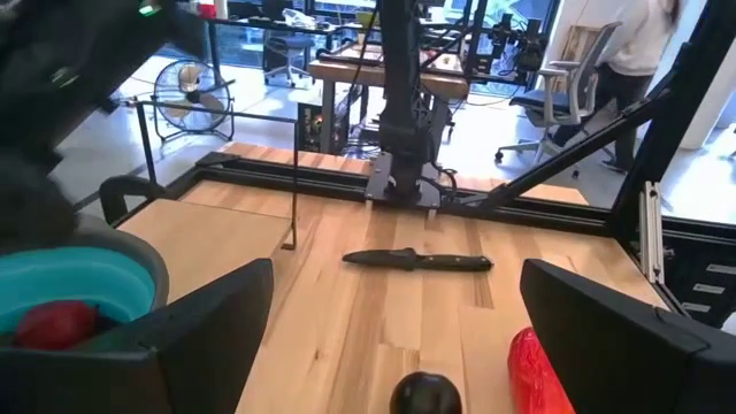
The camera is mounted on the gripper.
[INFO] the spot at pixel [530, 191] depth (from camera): 718 millimeters.
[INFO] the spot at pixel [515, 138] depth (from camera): 3414 millimeters.
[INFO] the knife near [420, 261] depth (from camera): 503 millimeters.
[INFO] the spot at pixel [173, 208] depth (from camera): 499 millimeters.
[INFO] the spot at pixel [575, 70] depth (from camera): 2831 millimeters.
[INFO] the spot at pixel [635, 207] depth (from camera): 575 millimeters.
